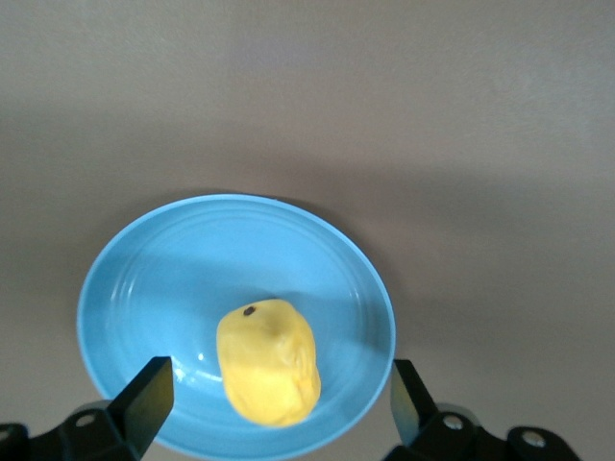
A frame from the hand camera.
The span of the potato along its longest direction is 3.2 in.
Width-wise, the potato comes in at 2.2 in.
The actual distance between the light-blue plate at (125, 278) and the potato at (269, 364) is close to 4.2 in.
